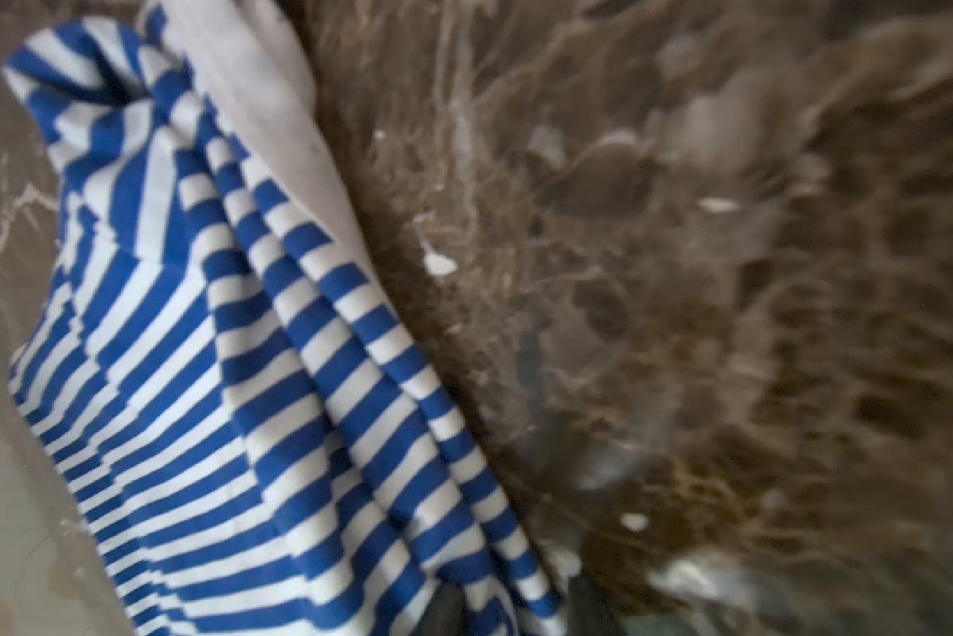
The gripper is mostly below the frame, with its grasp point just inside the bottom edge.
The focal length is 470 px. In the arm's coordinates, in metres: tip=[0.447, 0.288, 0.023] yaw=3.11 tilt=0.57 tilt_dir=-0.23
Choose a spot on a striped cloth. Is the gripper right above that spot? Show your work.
Striped cloth: pixel (240, 412)
Going straight down, the gripper lands at: (518, 606)
Gap right in the image ≈ -0.045 m
Gap up in the image ≈ 0.039 m
Image right, in the arm's axes = (cos(yaw), sin(yaw)) = (cos(3.11), sin(3.11)) = (-1.000, 0.032)
Image up, in the arm's axes = (-sin(yaw), cos(yaw)) = (-0.032, -1.000)
Move = gap right * image right + gap up * image up = -0.045 * (-1.000, 0.032) + 0.039 * (-0.032, -1.000) = (0.044, -0.040) m
Target = tip + move = (0.447, 0.288) + (0.044, -0.040) = (0.491, 0.248) m
Length of the move = sqrt(0.044^2 + (-0.040)^2) = 0.059 m
Lined up (within 0.02 m)? 0.059 >= 0.02, so no
